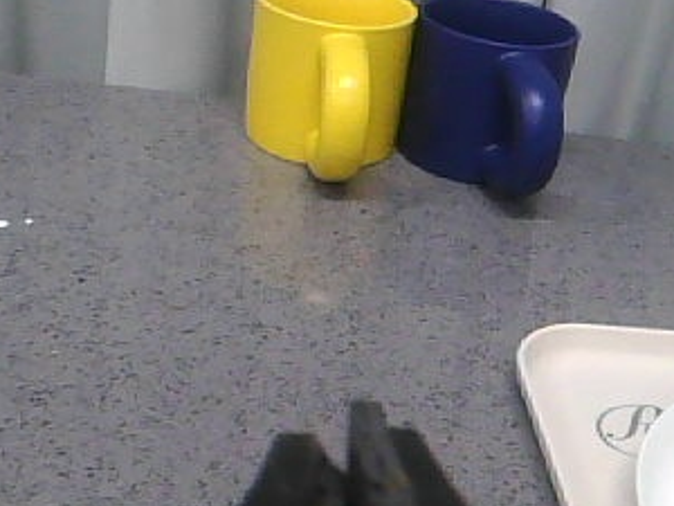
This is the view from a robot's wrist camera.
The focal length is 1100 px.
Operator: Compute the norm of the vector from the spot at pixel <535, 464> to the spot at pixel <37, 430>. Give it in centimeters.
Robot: about 17.6 cm
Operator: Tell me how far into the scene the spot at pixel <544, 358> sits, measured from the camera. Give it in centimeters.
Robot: about 45.1 cm
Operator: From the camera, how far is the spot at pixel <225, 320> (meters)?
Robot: about 0.453 m
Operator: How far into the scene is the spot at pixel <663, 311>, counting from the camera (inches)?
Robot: about 19.9 in
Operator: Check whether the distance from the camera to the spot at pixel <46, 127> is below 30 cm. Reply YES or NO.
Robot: NO
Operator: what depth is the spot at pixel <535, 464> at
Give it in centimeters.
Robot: about 39.7 cm
